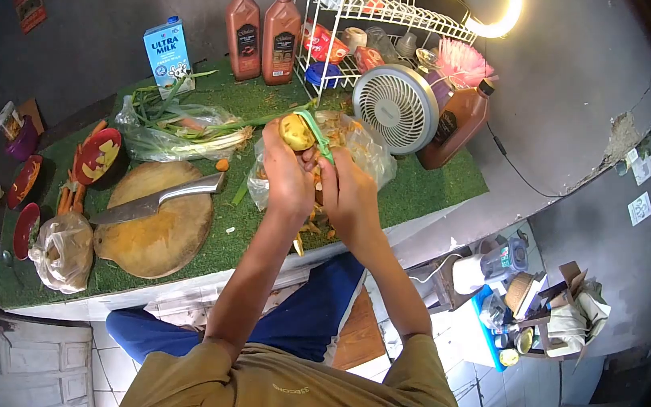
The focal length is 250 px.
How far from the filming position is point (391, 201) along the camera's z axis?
50.1 centimetres

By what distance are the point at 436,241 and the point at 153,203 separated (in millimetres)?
1005

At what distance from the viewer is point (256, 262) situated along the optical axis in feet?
0.927

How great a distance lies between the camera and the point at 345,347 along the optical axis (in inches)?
40.18

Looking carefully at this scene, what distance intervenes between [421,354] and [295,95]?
23.67 inches

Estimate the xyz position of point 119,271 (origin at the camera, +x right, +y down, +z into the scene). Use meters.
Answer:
(-0.368, 0.123, 0.315)

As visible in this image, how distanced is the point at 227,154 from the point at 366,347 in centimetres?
103.3

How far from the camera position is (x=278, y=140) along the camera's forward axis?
274mm

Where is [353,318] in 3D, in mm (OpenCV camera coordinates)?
(141, 542, 1077)

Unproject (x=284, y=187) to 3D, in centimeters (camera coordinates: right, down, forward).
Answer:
(-4.6, -1.8, 27.3)

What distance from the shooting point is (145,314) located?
557mm

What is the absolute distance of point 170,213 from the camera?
377 mm

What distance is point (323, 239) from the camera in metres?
0.435

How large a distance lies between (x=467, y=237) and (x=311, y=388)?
79.3 centimetres

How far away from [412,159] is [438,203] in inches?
4.83

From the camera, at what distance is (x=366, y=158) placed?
0.421 metres

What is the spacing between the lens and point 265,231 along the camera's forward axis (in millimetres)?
279
